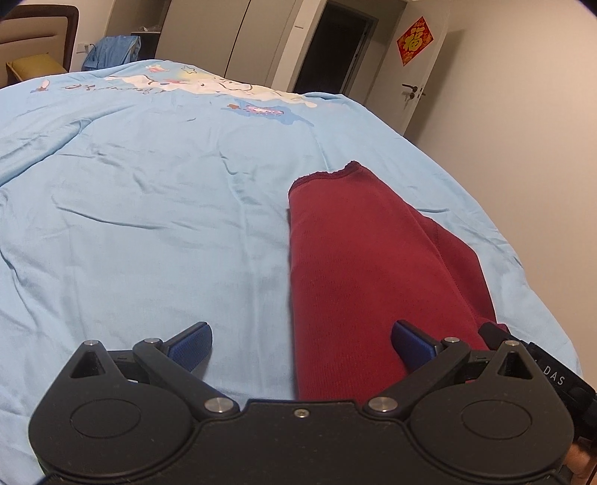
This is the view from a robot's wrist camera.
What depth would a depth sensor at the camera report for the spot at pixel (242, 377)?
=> 15.3 cm
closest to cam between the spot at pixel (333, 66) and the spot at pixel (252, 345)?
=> The spot at pixel (252, 345)
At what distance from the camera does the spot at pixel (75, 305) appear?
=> 13.8 cm
